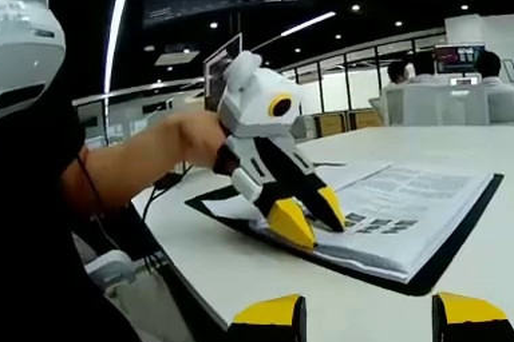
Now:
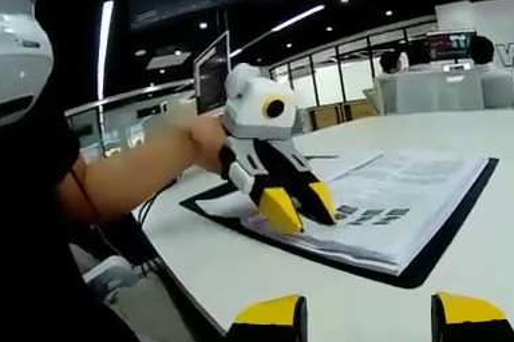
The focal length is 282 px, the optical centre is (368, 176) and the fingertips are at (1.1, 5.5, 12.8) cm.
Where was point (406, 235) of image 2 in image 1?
[413, 245]
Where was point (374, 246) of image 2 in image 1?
[382, 254]
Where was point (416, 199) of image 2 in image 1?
[424, 211]
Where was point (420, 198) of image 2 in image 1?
[428, 210]
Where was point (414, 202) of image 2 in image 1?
[422, 214]
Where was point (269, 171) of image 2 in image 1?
[276, 178]
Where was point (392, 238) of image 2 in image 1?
[400, 247]
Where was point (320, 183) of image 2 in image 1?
[328, 189]
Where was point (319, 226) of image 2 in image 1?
[328, 233]
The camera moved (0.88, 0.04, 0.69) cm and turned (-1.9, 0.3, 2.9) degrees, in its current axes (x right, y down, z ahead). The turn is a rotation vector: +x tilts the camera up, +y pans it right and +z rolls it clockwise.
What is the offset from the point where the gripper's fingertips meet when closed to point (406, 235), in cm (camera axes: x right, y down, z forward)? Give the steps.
Match in image 1: (413, 245)
Lens distortion: small
With the camera's turn undone = (413, 245) rotated by (1.9, -0.3, -2.9) degrees = (414, 233)
Disparity in x = 414 - 406 = 8 px, too small to triangulate
Depth: about 22.5 cm
Right of the camera: about 3.1 cm
Down from the camera: about 4.9 cm
Offset = (right, down, depth) - fingertips = (3.1, 4.9, 22.5) - (1.1, 5.5, 12.8) = (2.0, -0.6, 9.7) cm
Would the fingertips close on that exact spot? no
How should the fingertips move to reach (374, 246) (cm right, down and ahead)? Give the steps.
Match in image 1: (382, 254)
Lens distortion: too large to triangulate
Depth: about 21.8 cm
Right of the camera: about 0.5 cm
Down from the camera: about 5.6 cm
Offset = (right, down, depth) - fingertips = (0.5, 5.6, 21.8) - (1.1, 5.5, 12.8) = (-0.6, 0.1, 9.0) cm
Would the fingertips close on that exact spot? no
